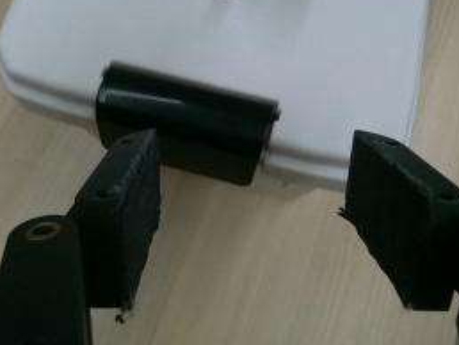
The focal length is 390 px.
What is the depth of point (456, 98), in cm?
30.9
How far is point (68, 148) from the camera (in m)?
0.295
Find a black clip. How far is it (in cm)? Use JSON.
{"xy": [187, 123], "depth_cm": 14.6}
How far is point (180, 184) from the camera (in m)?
0.287
